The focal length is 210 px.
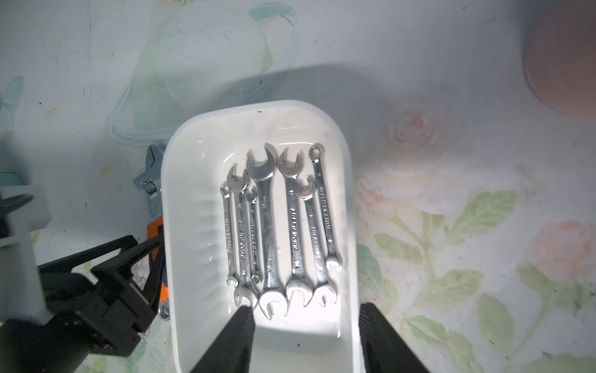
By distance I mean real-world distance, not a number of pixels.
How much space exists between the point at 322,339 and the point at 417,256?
12.8 centimetres

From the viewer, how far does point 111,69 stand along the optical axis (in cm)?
29.0

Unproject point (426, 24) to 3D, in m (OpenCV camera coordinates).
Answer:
(0.116, -0.143, 0.191)

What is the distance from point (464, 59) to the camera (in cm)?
18.5

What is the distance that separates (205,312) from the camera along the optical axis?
0.219 metres

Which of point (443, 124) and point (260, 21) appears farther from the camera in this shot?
point (260, 21)

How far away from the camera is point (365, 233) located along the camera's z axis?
8.24 inches

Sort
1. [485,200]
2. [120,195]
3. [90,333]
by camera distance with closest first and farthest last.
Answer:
[90,333] < [485,200] < [120,195]

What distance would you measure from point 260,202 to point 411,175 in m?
0.156

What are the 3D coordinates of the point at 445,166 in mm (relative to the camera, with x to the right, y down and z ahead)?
(133, -22, 191)

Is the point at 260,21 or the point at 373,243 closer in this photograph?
the point at 373,243

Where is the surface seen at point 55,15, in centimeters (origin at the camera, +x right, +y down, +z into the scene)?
(-36.9, -24.8, 31.6)

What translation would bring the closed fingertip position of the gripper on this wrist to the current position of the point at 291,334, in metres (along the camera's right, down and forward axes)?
(-0.010, 0.095, 0.135)

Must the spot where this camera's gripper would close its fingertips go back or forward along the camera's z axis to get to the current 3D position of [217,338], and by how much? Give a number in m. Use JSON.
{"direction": "back", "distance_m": 0.021}

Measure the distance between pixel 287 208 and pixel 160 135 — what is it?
195 millimetres

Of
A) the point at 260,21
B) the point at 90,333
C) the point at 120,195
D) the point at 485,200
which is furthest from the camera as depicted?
the point at 120,195

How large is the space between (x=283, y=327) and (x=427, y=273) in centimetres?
15.8

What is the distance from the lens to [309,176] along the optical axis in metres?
0.221

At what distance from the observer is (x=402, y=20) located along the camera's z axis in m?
0.196

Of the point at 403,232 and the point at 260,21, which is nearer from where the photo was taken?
the point at 403,232

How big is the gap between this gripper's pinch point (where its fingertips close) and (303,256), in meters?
0.131

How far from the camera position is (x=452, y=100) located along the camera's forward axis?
0.617 ft

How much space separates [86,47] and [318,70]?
1.135 feet

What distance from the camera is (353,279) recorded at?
0.149 m

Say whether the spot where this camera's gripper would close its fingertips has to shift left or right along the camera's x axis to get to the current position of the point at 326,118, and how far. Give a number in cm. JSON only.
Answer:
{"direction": "right", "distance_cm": 1.9}

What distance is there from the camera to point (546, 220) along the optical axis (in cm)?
17.4

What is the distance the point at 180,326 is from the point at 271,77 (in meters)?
0.248
